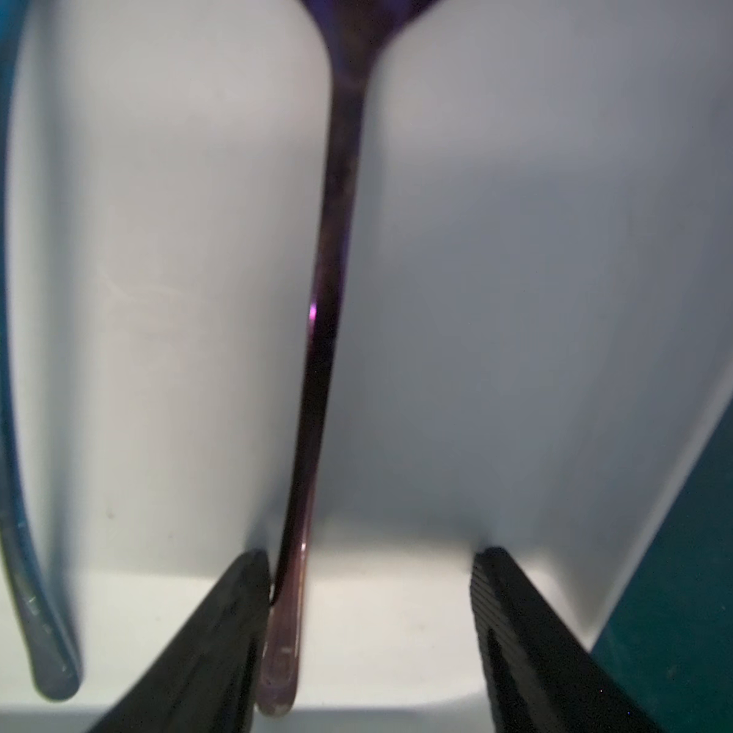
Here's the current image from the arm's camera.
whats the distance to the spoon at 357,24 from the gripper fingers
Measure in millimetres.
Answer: 100 millimetres
